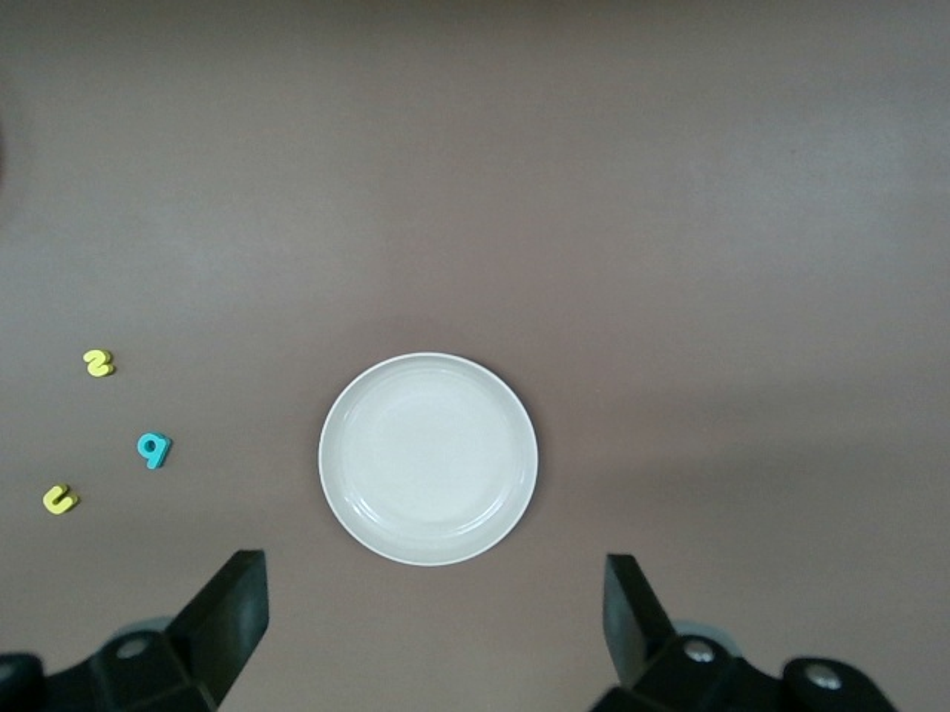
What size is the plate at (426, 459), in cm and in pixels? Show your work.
True size: about 19.8 cm
Edges: (319, 459), (536, 459)
Apparent size = 536 - 319 = 217 px
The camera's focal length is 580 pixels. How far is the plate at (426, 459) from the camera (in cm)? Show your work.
Distance from the camera = focal length * true size / apparent size = 580 * 19.8 / 217 = 52.9 cm
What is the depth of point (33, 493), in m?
0.553
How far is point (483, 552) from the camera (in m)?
0.530
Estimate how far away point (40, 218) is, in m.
0.527
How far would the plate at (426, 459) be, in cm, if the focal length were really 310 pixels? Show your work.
Distance from the camera = focal length * true size / apparent size = 310 * 19.8 / 217 = 28.3 cm
